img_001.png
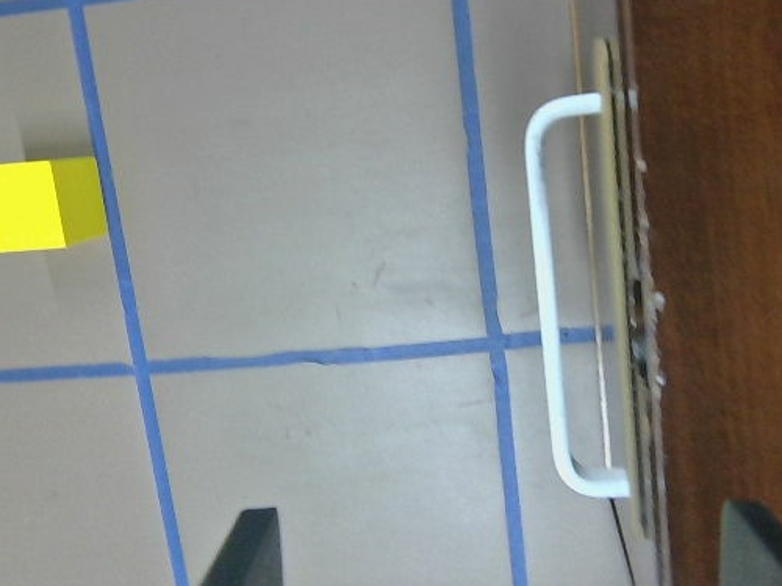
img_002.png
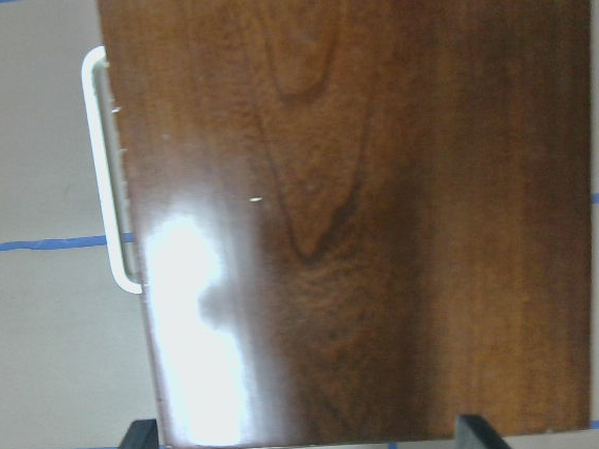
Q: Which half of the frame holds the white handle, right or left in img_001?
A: Right.
